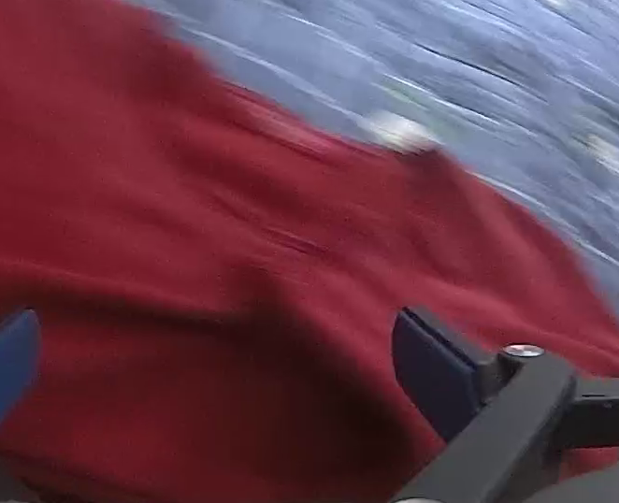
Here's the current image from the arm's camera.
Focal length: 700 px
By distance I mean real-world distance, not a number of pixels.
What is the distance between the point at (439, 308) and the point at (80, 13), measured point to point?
21.6 centimetres
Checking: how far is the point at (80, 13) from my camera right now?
29.7 centimetres
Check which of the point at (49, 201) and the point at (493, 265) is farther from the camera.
The point at (493, 265)
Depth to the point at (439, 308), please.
32.9 centimetres
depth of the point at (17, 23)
27.2 centimetres
